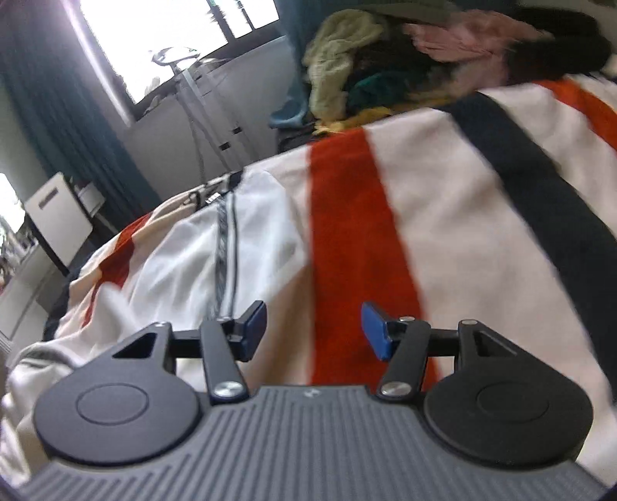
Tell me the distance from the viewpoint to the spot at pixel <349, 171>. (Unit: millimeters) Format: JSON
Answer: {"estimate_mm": 362}
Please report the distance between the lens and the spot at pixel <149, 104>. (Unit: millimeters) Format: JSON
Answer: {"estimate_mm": 1422}
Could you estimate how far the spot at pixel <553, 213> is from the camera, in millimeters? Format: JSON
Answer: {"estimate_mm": 199}
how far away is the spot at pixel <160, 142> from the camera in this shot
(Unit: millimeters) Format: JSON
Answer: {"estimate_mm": 1515}
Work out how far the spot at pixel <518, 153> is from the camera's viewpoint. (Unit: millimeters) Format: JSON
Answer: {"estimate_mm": 264}
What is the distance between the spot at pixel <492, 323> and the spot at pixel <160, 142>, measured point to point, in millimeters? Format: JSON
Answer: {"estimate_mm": 1841}
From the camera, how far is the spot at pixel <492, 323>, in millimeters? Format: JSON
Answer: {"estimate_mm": 165}
